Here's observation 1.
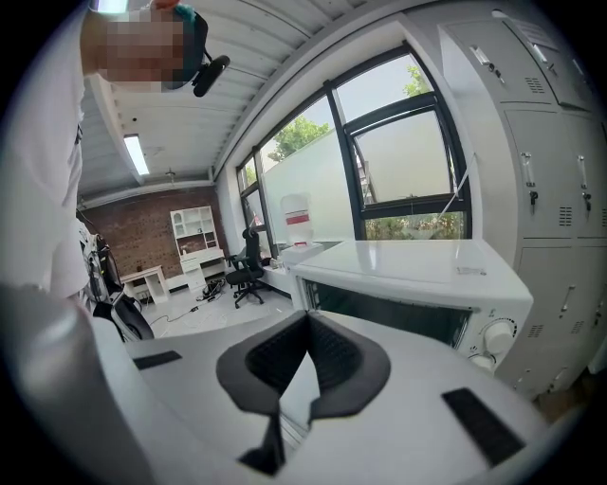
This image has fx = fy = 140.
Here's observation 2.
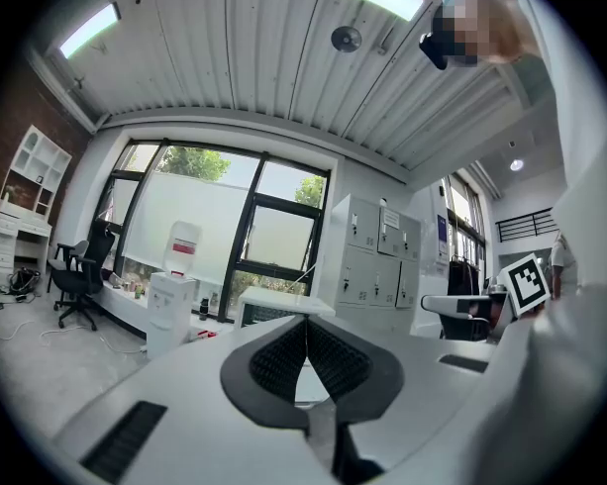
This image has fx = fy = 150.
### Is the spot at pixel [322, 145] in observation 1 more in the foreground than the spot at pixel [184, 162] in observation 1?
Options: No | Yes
Yes

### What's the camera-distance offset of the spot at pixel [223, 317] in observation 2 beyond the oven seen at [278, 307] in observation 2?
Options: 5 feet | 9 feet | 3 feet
3 feet

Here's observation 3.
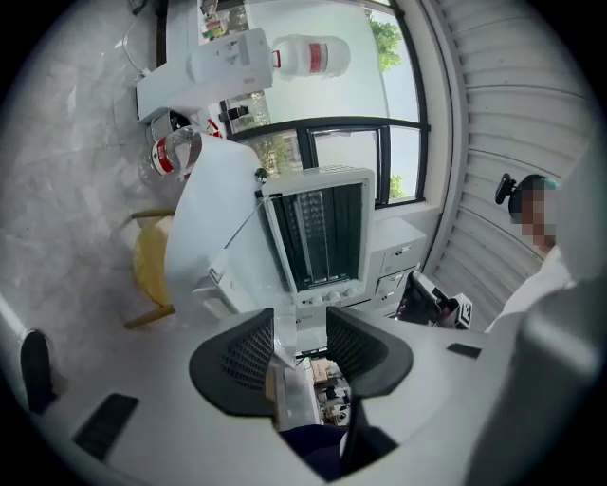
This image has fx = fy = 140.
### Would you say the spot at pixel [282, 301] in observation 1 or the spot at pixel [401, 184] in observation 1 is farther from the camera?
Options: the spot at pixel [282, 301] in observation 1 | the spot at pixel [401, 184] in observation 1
the spot at pixel [282, 301] in observation 1

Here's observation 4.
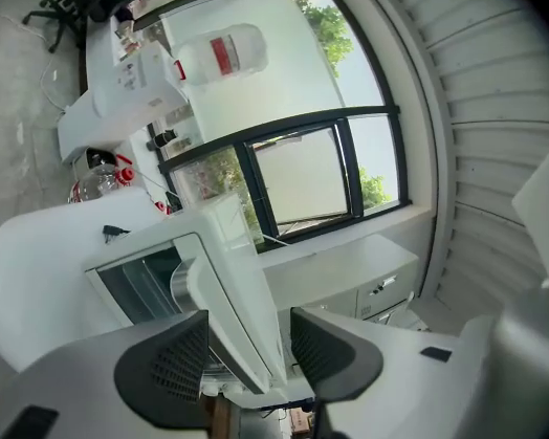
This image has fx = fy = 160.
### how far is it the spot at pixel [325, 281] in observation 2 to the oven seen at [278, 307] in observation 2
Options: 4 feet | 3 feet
3 feet

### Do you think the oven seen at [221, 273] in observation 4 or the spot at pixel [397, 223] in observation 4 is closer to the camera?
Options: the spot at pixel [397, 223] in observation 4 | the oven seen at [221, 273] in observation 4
the oven seen at [221, 273] in observation 4

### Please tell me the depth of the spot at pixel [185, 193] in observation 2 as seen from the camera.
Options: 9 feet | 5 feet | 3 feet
5 feet

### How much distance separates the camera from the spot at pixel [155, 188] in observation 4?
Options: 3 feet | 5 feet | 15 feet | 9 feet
3 feet

